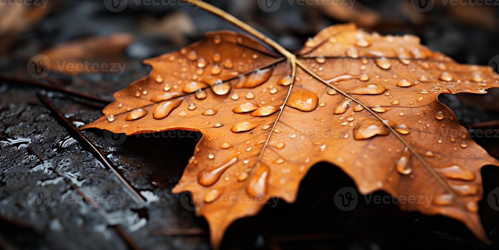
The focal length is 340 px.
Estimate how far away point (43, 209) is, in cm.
7.8
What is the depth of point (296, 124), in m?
0.087
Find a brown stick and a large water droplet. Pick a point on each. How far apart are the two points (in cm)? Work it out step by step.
Brown stick: pixel (87, 145), depth ≈ 9.6 cm
Large water droplet: pixel (368, 89), depth ≈ 9.3 cm
Offset in the image plane ≈ 7.9 cm
Depth offset = 9.6 − 9.3 = 0.3 cm
Distance = √(offset in the image plane² + depth offset²) = √(7.9² + 0.3²) = 7.9 cm
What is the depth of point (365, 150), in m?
0.078
